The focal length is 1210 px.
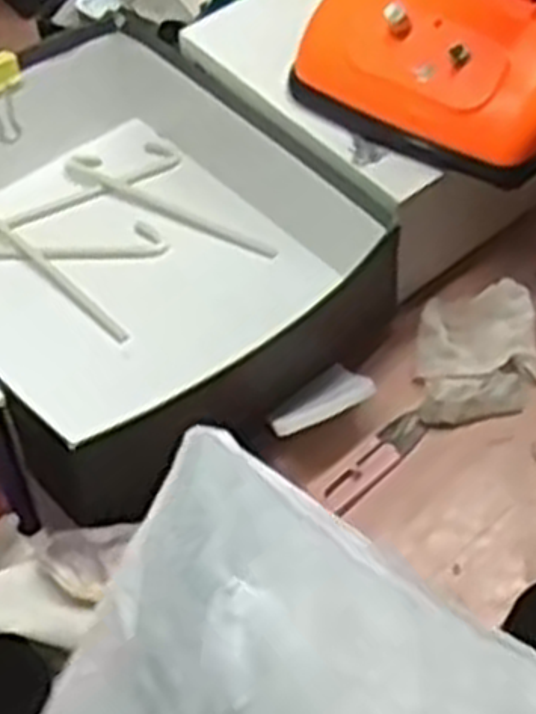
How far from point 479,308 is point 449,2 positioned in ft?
0.673

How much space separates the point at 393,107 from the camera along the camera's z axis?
0.781 meters

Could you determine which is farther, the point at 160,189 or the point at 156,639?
the point at 160,189

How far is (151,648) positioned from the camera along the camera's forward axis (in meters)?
0.444

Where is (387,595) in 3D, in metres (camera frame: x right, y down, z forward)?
(0.044, 0.088, 0.442)

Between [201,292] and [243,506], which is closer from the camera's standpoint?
[243,506]

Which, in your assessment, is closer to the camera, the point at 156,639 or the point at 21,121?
the point at 156,639

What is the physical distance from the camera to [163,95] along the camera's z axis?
94.3 centimetres

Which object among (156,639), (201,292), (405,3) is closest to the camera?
(156,639)

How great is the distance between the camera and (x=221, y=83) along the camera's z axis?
33.06 inches

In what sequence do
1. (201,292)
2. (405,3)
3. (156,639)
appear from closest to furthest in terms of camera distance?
(156,639), (405,3), (201,292)

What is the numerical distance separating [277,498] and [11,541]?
265mm

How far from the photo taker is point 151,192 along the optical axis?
0.912 meters

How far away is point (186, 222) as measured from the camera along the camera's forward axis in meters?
0.895

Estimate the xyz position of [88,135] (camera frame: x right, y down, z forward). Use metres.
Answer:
(-0.137, -0.170, 0.945)

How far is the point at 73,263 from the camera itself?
0.870 metres

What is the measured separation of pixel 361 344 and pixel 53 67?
30.9 centimetres

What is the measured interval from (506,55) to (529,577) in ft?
1.076

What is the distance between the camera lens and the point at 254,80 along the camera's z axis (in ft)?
2.702

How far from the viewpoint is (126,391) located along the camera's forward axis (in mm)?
797

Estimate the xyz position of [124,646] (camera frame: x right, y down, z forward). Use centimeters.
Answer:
(-5.3, 10.8, 45.4)

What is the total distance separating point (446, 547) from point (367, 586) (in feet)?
1.007

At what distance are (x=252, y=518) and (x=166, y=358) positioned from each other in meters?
0.360
